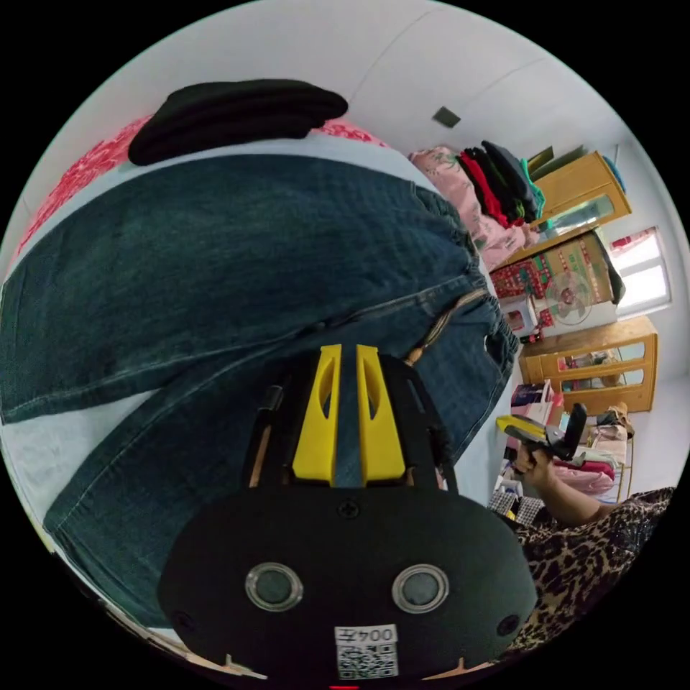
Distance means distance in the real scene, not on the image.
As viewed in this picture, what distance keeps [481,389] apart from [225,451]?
341 mm

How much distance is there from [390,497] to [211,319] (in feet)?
0.591

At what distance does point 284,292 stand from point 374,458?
6.51 inches

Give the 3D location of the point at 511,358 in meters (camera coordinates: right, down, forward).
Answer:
(0.301, 0.011, 0.300)

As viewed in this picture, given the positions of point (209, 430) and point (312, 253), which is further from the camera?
point (312, 253)

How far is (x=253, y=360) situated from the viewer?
0.161 metres

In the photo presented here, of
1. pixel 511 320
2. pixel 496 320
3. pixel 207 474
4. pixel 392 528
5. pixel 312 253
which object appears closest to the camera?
pixel 392 528

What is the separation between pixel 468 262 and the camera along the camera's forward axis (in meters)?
0.319

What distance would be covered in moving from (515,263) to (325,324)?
2317 millimetres

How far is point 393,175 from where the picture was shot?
296 millimetres

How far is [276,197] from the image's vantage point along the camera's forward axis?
195mm

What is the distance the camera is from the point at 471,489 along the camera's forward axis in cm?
26.8

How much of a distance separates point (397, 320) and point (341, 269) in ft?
0.288

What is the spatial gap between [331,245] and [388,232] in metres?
0.095

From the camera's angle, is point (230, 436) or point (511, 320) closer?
point (230, 436)

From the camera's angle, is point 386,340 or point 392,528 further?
point 386,340

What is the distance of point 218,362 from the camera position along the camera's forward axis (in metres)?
0.147

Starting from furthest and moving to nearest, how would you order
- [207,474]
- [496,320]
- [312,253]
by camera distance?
[496,320] > [312,253] > [207,474]

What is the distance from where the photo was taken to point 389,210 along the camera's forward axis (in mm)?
265

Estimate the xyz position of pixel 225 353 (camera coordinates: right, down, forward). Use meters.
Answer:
(-0.102, 0.002, 0.151)

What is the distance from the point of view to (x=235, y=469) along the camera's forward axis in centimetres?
13.8

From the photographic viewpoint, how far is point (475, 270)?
1.087ft

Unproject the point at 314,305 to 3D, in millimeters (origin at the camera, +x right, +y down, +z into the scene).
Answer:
(-32, -45, 191)
